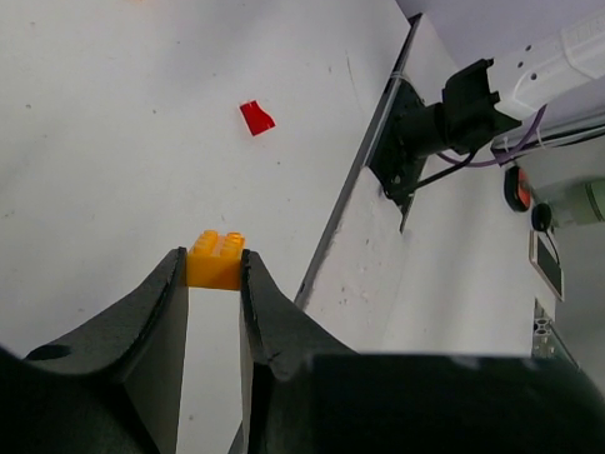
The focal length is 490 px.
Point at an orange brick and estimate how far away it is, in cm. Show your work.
Location: (216, 259)
Endpoints: (186, 257), (240, 262)
Span in pixels = √((240 - 186)² + (262 - 257)²) = 54 px
Real span ≈ 1.5 cm
Depth = focal length · real span / span in pixels = 490 · 1.5 / 54 = 13.6 cm
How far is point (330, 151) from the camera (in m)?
0.554
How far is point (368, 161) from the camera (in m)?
0.592
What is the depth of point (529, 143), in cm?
85.8
